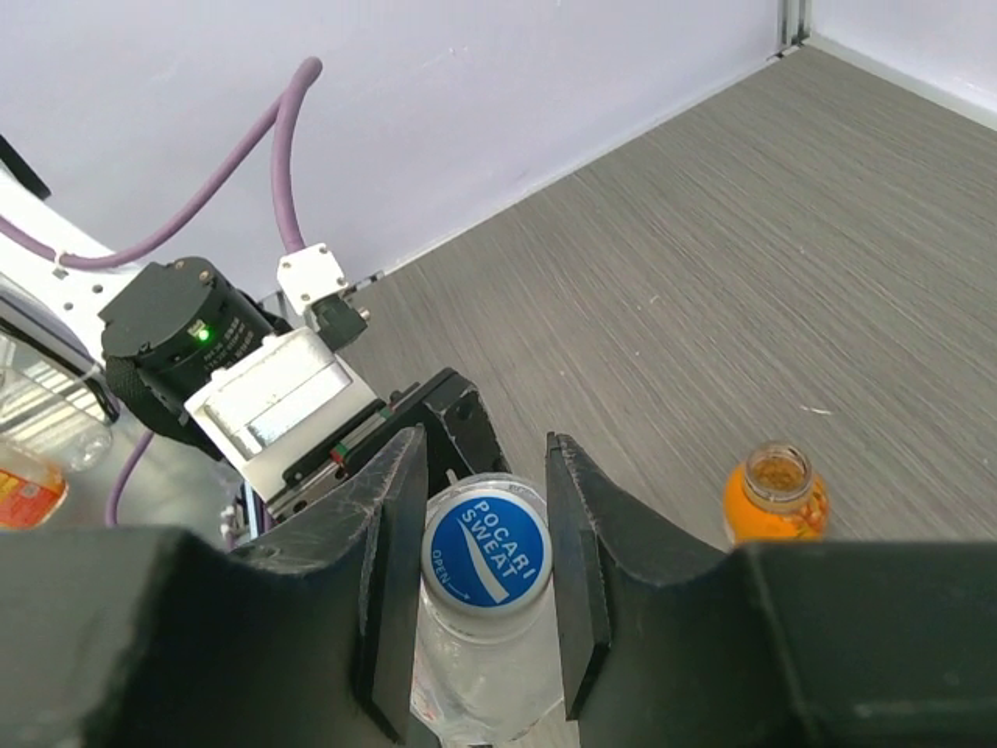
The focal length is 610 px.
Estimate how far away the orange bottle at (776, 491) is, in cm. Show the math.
Physical span ≈ 5.8 cm
Edge pixels: (725, 494), (824, 489)
Span in the image = √((824 - 725)² + (494 - 489)²) = 99 px
Depth = focal length · physical span / span in the image = 610 · 5.8 / 99 = 35.7 cm
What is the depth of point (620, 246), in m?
0.66
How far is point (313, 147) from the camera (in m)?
0.69
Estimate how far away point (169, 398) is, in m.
0.26
